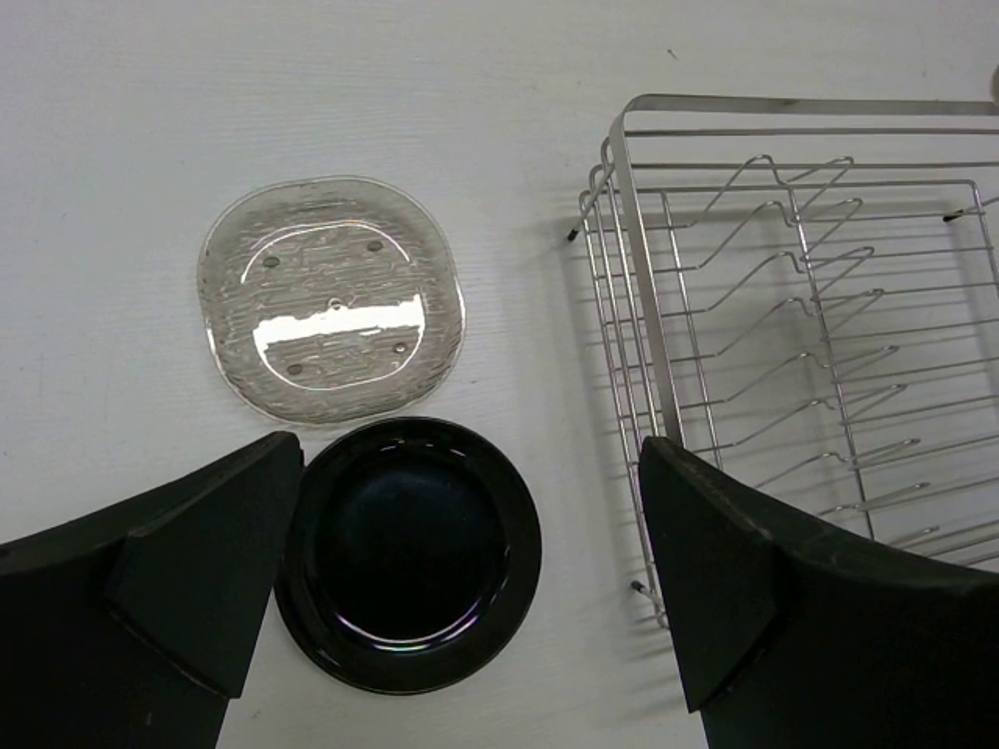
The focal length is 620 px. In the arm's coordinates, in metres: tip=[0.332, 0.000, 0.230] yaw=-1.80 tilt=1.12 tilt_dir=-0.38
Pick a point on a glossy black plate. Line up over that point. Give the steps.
Glossy black plate: pixel (408, 553)
Where the gripper would land: (373, 484)
Gap right in the picture ≈ 0.022 m
Gap up in the picture ≈ -0.039 m
Picture right, in the arm's axes = (cos(yaw), sin(yaw)) = (cos(-1.80), sin(-1.80)) = (-0.227, -0.974)
Picture up, in the arm's axes = (-sin(yaw), cos(yaw)) = (0.974, -0.227)
Move = gap right × picture right + gap up × picture up = 0.022 × (-0.227, -0.974) + (-0.039) × (0.974, -0.227) = (-0.043, -0.013) m
Target = tip + move = (0.332, 0.000) + (-0.043, -0.013) = (0.289, -0.013) m
Length of the move = √((-0.043)² + (-0.013)²) = 0.045 m
Lined up to begin with (within 0.02 m)? 0.045 ≥ 0.02, so no
